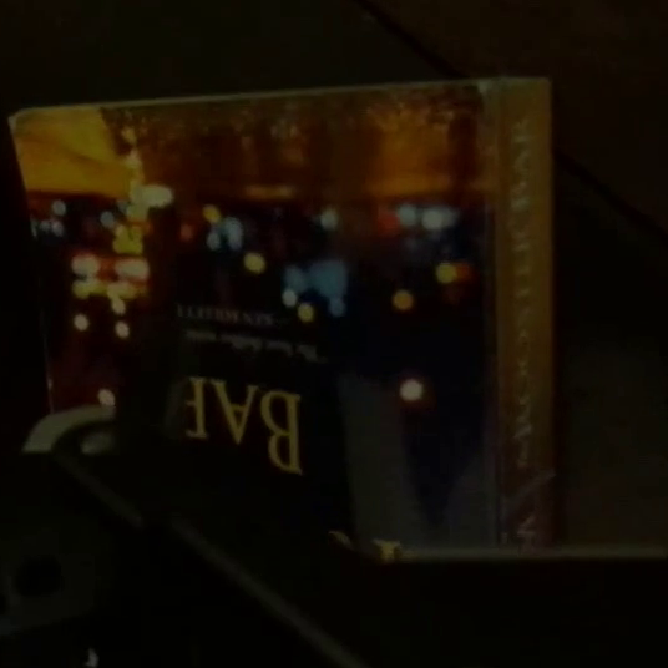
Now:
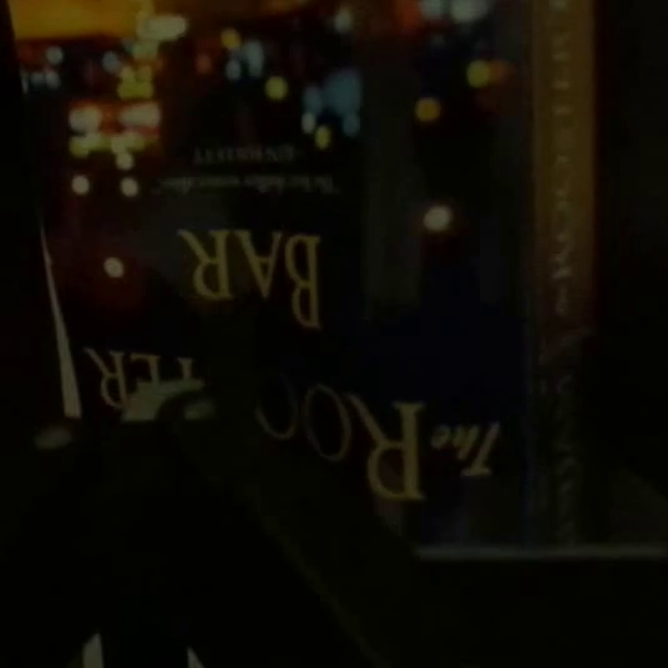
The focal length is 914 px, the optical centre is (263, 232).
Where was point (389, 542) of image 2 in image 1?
on the gripper
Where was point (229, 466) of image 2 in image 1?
on the gripper
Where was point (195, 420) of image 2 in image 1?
on the gripper
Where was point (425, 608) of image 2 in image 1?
on the gripper
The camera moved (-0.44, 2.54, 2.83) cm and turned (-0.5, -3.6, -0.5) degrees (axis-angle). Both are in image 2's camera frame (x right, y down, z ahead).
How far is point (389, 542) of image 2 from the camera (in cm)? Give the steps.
Same point in image 1: it moves with the camera, so can't triangulate
Estimated depth ≈ 8.9 cm
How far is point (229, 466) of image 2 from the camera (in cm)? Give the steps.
Same point in image 1: it moves with the camera, so can't triangulate
Estimated depth ≈ 10.5 cm
